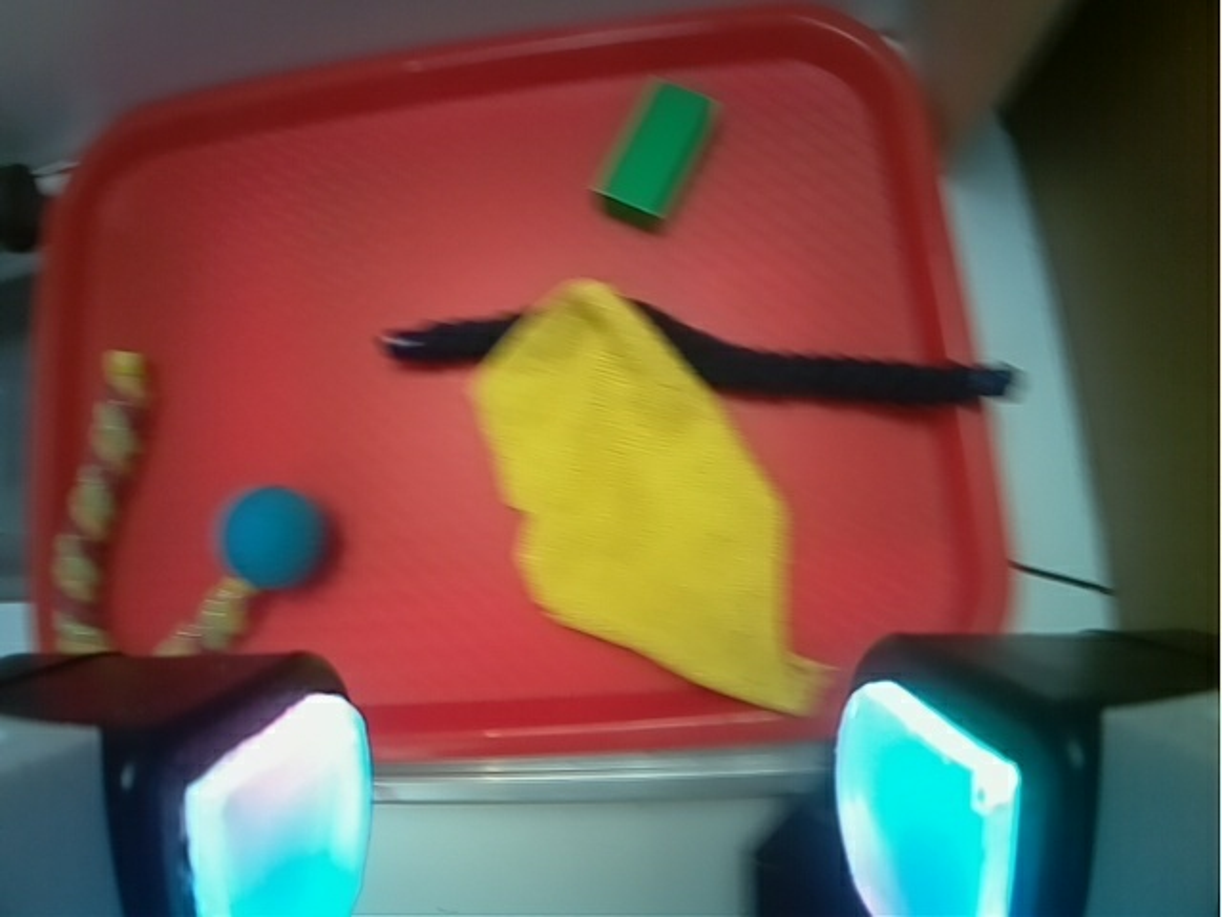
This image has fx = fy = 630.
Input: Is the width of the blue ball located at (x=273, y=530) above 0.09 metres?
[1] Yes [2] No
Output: [2] No
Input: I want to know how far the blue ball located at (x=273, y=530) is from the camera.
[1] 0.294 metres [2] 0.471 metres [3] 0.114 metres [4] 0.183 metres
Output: [1] 0.294 metres
